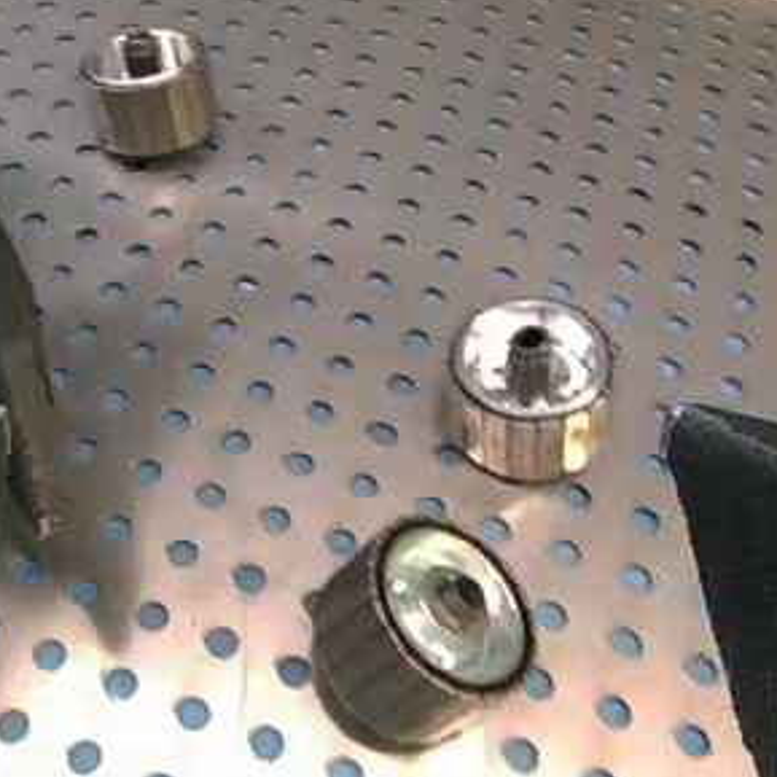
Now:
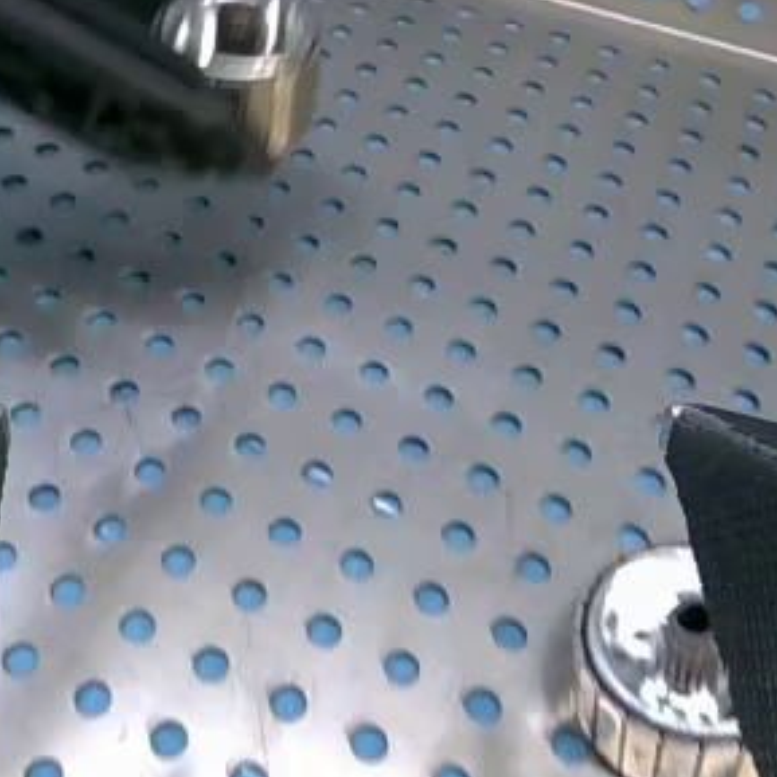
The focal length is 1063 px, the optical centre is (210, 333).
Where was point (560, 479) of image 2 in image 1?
[437, 282]
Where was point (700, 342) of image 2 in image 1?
[544, 178]
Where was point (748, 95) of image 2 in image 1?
out of view
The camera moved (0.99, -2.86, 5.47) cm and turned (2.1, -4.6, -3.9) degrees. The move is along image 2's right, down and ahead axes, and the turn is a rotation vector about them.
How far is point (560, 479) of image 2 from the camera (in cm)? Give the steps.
In image 1: (437, 282)
Lens distortion: small
Corrected for the turn = (437, 282) rotated by (-2.1, 4.6, 3.9) degrees = (529, 339)
Disparity in y = 339 - 479 = -140 px
Pixels from centre = 339 - 333 = 6 px
Depth = (focal length × move down - pixels from centre × move ahead) / disparity = (1063 × (-2.86) - 6 × 5.47) / (-140) = (-3040.18 - 32.82) / (-140) = -3073 / (-140) = 21.9 cm
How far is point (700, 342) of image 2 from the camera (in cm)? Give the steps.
In image 1: (544, 178)
Lens distortion: small
Corrected for the turn = (544, 178) rotated by (-2.1, 4.6, 3.9) degrees = (647, 240)
Disparity in y = 240 - 342 = -102 px
Pixels from centre = 240 - 333 = -93 px
Depth = (focal length × move down - pixels from centre × move ahead) / disparity = (1063 × (-2.86) - (-93) × 5.47) / (-102) = (-3040.18 - (-508.71)) / (-102) = -2531.47 / (-102) = 24.8 cm
